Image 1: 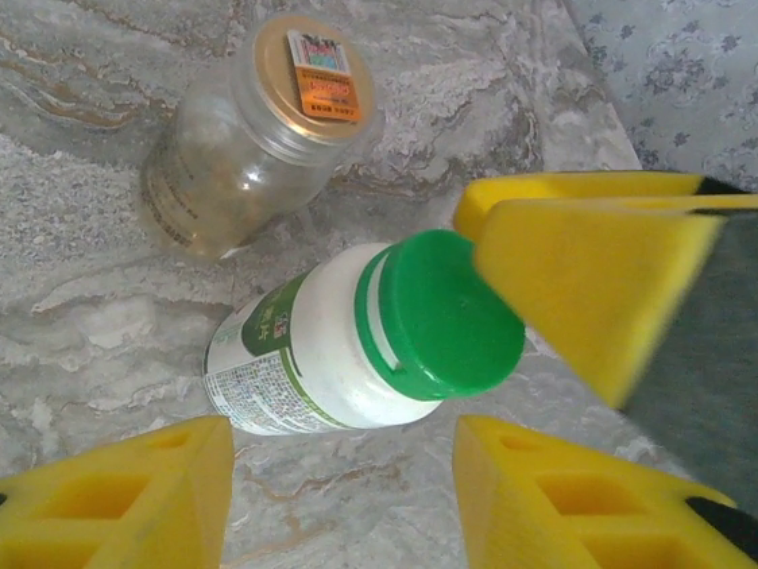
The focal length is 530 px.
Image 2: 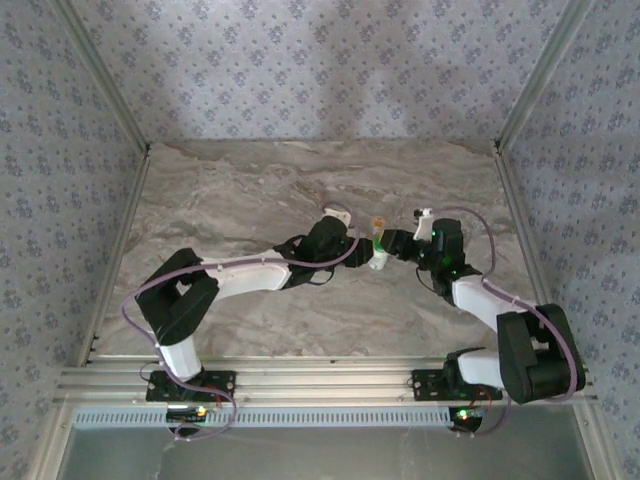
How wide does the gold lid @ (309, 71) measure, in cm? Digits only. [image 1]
3.7
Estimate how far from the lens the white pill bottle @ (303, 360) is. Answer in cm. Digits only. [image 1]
13.5
